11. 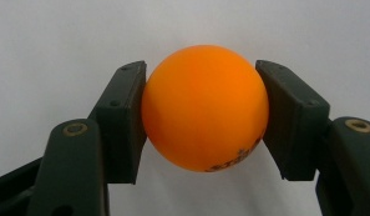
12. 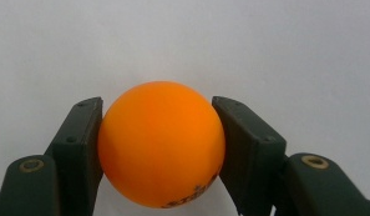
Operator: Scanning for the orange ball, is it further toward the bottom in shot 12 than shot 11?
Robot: yes
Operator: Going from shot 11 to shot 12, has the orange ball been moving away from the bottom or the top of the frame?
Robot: the top
